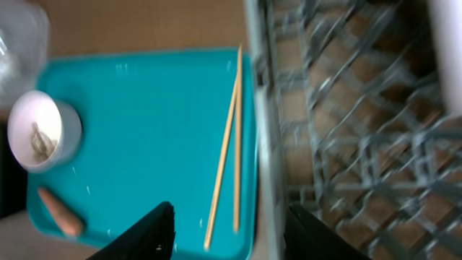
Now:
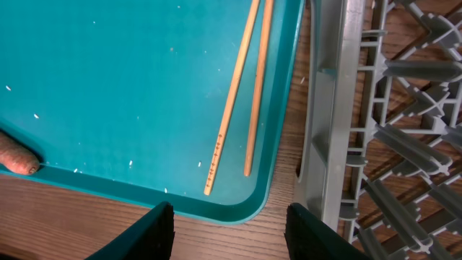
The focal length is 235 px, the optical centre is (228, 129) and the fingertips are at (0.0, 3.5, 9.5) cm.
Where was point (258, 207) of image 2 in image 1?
[247, 256]
